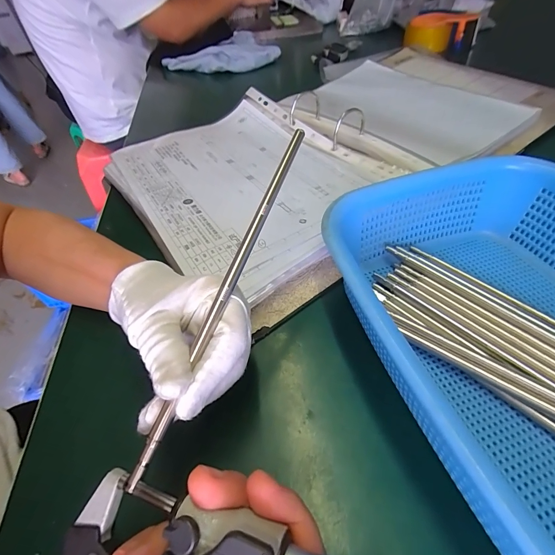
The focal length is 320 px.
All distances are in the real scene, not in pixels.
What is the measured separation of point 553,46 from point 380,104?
1.619 ft

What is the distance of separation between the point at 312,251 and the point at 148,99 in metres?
0.74

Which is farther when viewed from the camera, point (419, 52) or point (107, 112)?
point (107, 112)

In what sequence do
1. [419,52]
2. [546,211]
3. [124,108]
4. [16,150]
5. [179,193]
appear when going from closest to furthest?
[546,211], [179,193], [419,52], [124,108], [16,150]

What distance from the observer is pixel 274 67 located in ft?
2.49

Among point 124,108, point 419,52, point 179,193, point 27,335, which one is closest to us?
point 179,193

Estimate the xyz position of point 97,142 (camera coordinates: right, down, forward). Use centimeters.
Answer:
(-58.7, -44.3, 107.3)

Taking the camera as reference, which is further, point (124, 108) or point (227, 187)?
point (124, 108)

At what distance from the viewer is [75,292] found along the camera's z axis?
0.27 meters

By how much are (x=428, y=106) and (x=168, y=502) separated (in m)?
0.57

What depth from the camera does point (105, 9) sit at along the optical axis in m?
0.76

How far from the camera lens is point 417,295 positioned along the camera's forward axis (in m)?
0.25

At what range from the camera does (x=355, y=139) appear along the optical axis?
40.4cm

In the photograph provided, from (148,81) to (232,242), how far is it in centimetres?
71.5

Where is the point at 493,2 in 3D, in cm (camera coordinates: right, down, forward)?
(50.2, -64.0, 72.8)

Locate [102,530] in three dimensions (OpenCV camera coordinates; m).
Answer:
(-0.076, 0.110, 0.146)

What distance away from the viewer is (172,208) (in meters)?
0.34

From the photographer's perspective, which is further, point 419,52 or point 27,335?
point 27,335

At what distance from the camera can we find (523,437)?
19.0cm

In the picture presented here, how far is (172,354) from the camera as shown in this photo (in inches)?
6.47

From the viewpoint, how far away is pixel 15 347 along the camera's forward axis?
1.11 metres

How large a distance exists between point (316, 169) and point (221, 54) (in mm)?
498
